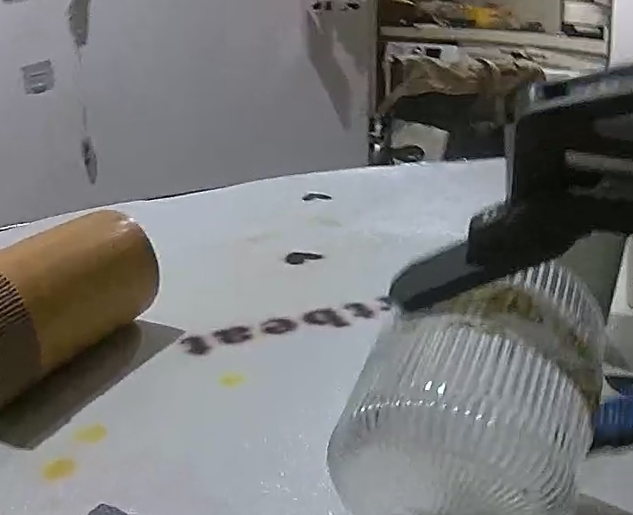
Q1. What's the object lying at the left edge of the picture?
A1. A tan and brown cylinder

Q2. Need the farther of the white table seen at <228, 450> and the spot at <86, 97> from the camera. Reply in plain English.
A2. That's the spot at <86, 97>.

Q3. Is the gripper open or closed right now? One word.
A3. Open

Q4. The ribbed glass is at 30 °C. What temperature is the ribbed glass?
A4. 30 °C

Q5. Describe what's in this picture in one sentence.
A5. A black gripper is at a clear ribbed glass on a white surface with printed letters and yellow spots, with a tan and brown cylinder lying on the left and cluttered shelves behind.

Q6. Estimate the distance from the camera to the spot at <219, 63>. Give it in centimeters. Reply in plain English.
A6. 124.4 centimetres, roughly.

Q7. Range to the spot at <508, 38> in centimeters? Reply in plain English.
A7. Roughly 257.0 centimetres from the viewpoint.

Q8. How far does the camera sit from the spot seen at <41, 316> in centimeters? Reply in plain English.
A8. Depth: 29.2 centimetres.

